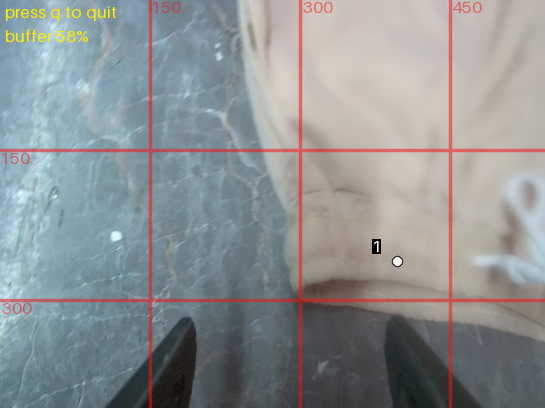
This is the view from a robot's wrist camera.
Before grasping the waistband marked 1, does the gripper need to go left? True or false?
false
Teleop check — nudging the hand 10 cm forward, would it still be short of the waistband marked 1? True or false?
false
